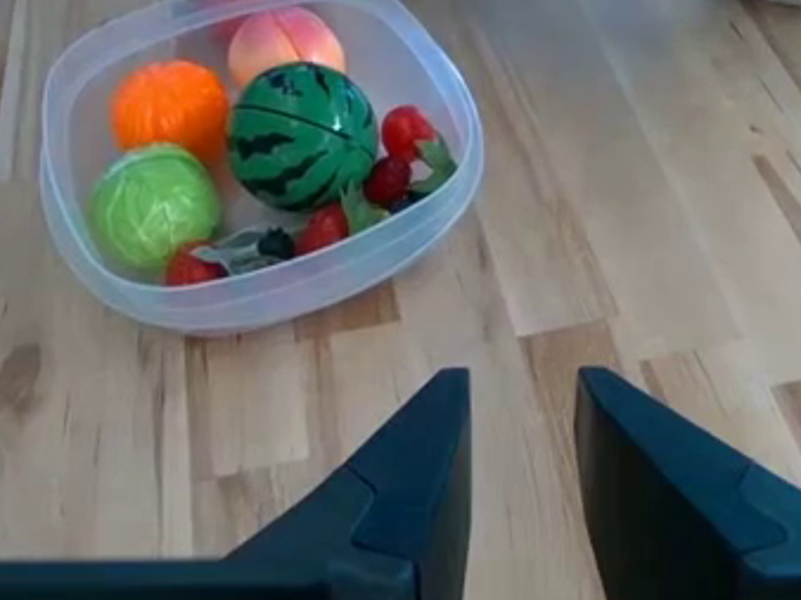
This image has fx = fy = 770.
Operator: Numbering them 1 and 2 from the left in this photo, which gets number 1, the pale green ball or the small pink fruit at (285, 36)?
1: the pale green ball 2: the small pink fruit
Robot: 1
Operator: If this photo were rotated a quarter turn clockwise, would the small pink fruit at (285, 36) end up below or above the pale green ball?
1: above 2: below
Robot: 2
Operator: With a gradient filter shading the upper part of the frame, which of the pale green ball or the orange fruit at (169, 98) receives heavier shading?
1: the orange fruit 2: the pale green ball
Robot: 1
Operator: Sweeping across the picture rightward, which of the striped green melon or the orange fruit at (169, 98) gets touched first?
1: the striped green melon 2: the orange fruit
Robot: 2
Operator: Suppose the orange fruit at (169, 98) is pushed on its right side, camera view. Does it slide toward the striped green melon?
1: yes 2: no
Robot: 2
